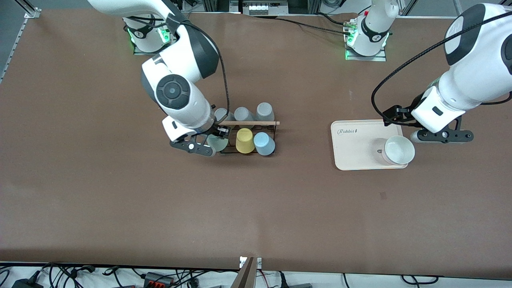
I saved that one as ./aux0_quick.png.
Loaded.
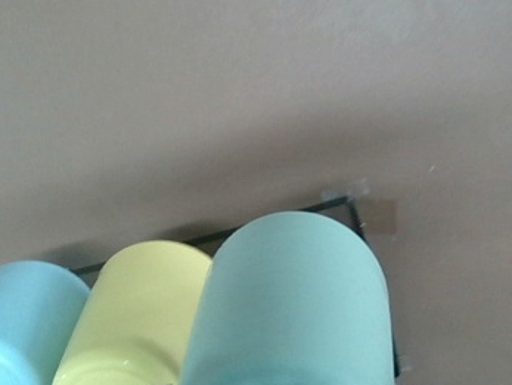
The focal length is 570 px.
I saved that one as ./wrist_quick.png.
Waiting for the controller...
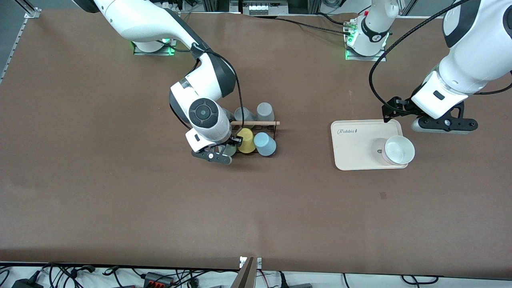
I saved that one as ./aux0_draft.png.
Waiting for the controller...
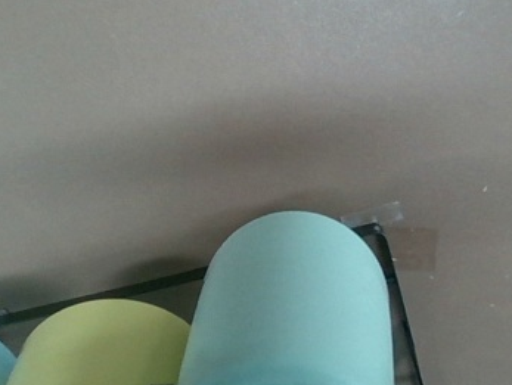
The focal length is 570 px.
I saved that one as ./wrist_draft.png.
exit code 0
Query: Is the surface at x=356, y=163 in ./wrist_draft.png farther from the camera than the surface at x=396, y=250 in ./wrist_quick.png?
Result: no
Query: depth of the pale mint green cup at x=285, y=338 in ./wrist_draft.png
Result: 5.5 inches
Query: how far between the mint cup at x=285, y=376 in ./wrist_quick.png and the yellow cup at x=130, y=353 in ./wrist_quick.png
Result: 5.2 inches
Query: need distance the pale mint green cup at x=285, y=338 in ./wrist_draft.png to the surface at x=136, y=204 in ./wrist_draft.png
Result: 6.6 inches
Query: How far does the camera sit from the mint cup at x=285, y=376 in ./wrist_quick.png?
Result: 5.0 inches
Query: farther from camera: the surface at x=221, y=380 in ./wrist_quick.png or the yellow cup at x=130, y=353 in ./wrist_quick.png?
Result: the yellow cup at x=130, y=353 in ./wrist_quick.png
